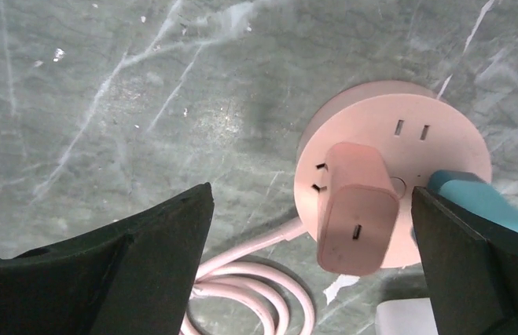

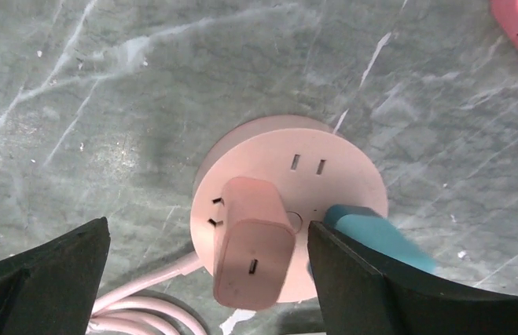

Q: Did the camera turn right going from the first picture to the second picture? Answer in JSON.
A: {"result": "yes"}
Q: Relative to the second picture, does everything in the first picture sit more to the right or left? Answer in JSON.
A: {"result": "right"}
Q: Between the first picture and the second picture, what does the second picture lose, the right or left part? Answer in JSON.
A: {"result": "left"}
